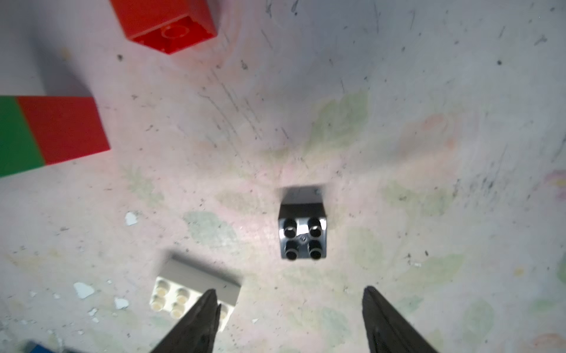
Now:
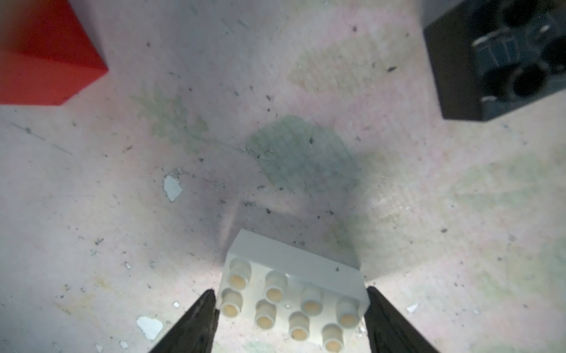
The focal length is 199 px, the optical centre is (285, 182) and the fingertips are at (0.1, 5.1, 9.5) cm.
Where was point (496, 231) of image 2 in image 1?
[299, 295]
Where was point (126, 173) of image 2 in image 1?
[101, 201]
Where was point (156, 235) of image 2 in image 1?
[110, 239]
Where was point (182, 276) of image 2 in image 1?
[120, 267]
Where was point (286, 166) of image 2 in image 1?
[203, 233]
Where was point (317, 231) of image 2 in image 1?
[212, 268]
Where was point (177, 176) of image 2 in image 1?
[136, 214]
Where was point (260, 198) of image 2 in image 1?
[184, 242]
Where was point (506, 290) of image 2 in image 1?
[299, 323]
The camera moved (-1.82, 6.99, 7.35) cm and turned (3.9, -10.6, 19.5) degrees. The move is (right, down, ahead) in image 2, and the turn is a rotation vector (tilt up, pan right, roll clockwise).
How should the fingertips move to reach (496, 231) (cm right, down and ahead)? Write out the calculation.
In image 1: (299, 295)
Lens distortion: small
Without the rotation = (299, 295) rotated by (-3.9, 10.6, -19.5) degrees = (381, 301)
Disparity in x = 381 - 496 = -115 px
Pixels from centre = 381 - 285 = 96 px
Depth = (focal length * move right - pixels from centre * move ahead) / disparity = (199 * (-1.82) - 96 * 7.35) / (-115) = (-362.18 - 705.6) / (-115) = -1067.78 / (-115) = 9.3 cm
Right of the camera = (x - centre x) * depth / focal length = (496 - 285) * 9.3 / 199 = 9.9 cm
Down from the camera = (y - centre y) * depth / focal length = (231 - 182) * 9.3 / 199 = 2.3 cm
Offset = (right, down, depth) - fingertips = (9.9, 2.3, 9.3) - (0.1, 5.1, 9.5) = (9.8, -2.8, -0.2) cm
Would closing now pinch that exact spot? no
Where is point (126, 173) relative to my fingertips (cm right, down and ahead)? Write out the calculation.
In image 1: (101, 201)
Lens distortion: small
Without the rotation = (101, 201) rotated by (-3.9, 10.6, -19.5) degrees = (173, 259)
Disparity in y = 259 - 173 = 86 px
Pixels from centre = 259 - 182 = 77 px
Depth = (focal length * move down - pixels from centre * move ahead) / disparity = (199 * 6.99 - 77 * 7.35) / 86 = (1391.01 - 565.95) / 86 = 825.06 / 86 = 9.6 cm
Right of the camera = (x - centre x) * depth / focal length = (126 - 285) * 9.6 / 199 = -7.7 cm
Down from the camera = (y - centre y) * depth / focal length = (173 - 182) * 9.6 / 199 = -0.4 cm
Offset = (right, down, depth) - fingertips = (-7.7, -0.4, 9.6) - (0.1, 5.1, 9.5) = (-7.8, -5.5, 0.1) cm
Would closing now pinch that exact spot? no
